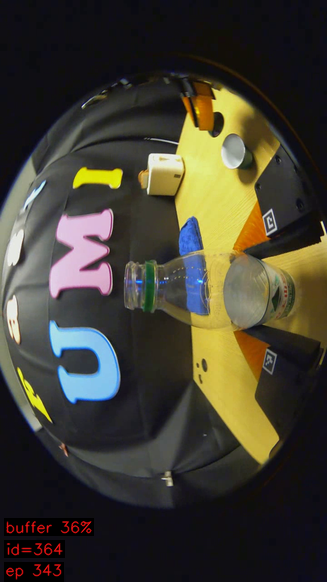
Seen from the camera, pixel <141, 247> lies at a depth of 53.3 cm.
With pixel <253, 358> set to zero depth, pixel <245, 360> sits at 16.0 cm.
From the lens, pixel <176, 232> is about 61.0 cm away.
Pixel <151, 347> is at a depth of 48.4 cm.
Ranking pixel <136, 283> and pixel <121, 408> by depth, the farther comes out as pixel <121, 408>.
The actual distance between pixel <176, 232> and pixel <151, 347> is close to 49.3 cm.
